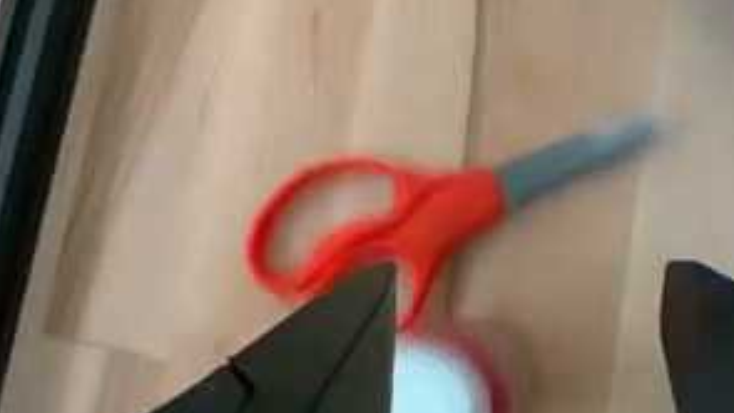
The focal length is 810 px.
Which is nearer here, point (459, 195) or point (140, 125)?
point (459, 195)

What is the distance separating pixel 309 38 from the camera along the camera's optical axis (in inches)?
10.10

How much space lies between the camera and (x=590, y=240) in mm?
226

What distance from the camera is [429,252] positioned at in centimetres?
23.1

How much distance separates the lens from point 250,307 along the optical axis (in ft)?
0.824

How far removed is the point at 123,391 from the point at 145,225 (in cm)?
5.1

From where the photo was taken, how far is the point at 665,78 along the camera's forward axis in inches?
8.86

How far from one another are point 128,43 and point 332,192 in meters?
0.089

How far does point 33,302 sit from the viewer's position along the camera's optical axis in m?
0.271

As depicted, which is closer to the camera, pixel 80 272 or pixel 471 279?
pixel 471 279

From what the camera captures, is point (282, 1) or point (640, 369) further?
point (282, 1)

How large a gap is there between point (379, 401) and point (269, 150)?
0.168 meters

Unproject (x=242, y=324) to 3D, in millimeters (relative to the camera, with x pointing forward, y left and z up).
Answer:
(251, 37, -35)

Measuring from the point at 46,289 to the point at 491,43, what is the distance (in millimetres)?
161

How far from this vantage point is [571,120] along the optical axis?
0.759 ft

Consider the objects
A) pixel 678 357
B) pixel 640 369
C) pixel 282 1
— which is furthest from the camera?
pixel 282 1

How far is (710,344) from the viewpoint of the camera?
3.41 inches

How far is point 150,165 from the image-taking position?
0.266 meters

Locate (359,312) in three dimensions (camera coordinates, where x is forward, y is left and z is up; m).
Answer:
(0.088, 0.001, -0.011)

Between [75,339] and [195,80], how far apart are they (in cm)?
8.9

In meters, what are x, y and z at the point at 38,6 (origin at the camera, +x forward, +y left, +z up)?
(0.268, 0.105, 0.065)

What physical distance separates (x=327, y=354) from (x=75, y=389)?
0.682ft

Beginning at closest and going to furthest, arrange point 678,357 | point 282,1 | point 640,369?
point 678,357, point 640,369, point 282,1
